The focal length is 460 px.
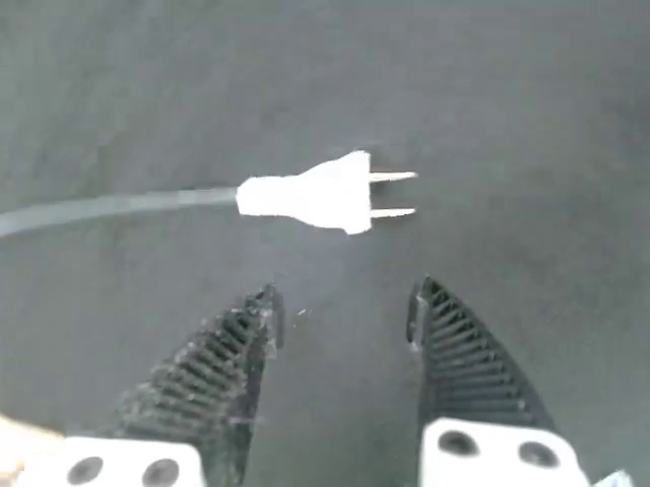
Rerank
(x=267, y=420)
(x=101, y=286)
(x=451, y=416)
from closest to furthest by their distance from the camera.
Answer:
(x=451, y=416) < (x=101, y=286) < (x=267, y=420)

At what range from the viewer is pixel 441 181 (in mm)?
149

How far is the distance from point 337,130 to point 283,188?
25mm

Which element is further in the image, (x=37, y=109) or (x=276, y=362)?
(x=276, y=362)

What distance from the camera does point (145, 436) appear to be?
0.079 meters

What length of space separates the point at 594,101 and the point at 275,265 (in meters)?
0.113

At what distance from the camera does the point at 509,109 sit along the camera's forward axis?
14.2 centimetres

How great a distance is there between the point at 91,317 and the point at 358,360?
9.6 centimetres

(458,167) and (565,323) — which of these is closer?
(458,167)

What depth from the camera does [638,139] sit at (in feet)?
0.484

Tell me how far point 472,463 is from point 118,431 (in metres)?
0.059

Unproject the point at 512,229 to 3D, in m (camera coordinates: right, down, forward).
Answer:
(0.065, -0.002, 0.157)

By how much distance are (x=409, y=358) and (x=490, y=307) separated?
35 mm

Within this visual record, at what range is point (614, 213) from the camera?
0.515ft

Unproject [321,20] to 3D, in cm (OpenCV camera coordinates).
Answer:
(0.1, -6.0, 13.0)

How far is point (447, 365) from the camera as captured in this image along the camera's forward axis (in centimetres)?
9.6

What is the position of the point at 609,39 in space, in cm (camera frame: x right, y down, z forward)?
(8.5, -5.8, 13.6)

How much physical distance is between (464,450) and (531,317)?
0.358 feet

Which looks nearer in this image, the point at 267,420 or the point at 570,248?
the point at 570,248

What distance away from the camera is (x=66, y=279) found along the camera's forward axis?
155mm

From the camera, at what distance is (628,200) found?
6.11 inches

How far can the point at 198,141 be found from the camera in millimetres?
140

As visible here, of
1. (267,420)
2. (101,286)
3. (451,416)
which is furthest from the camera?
(267,420)
